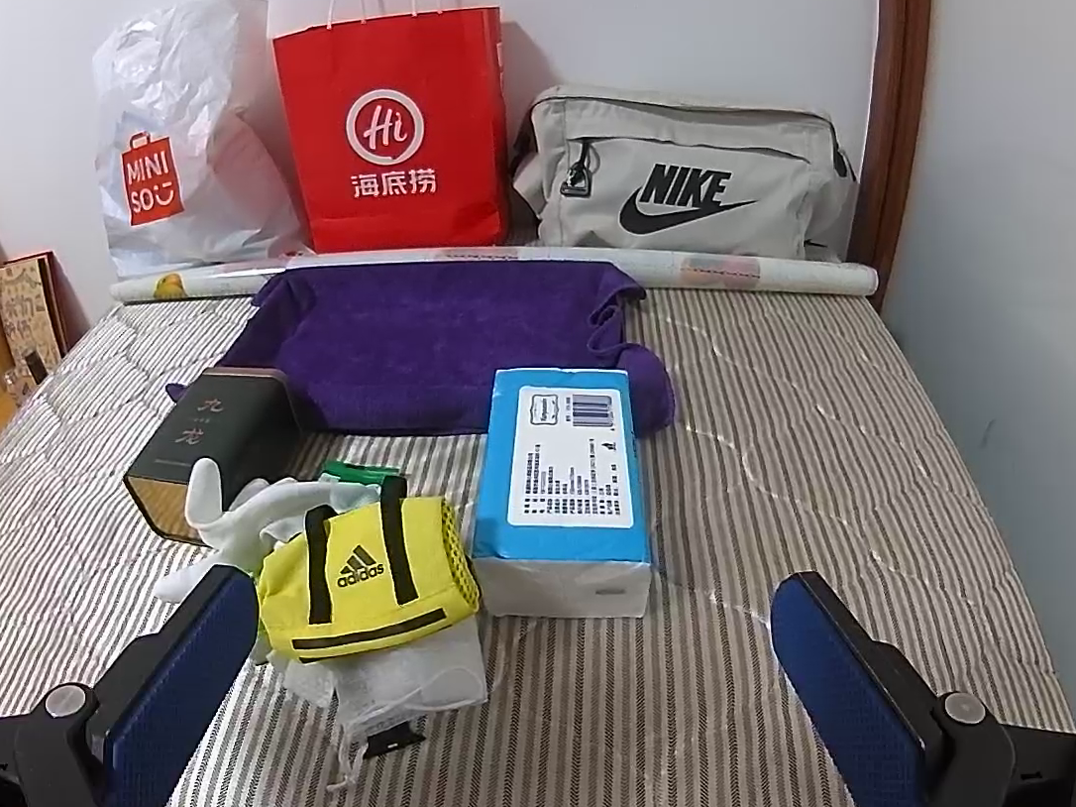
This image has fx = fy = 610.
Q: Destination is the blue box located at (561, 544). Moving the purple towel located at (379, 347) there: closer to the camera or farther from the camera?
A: closer
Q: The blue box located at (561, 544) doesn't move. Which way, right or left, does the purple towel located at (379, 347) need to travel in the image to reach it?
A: right
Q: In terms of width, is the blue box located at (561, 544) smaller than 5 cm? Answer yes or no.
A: no
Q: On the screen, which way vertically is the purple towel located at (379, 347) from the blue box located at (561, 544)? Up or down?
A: up
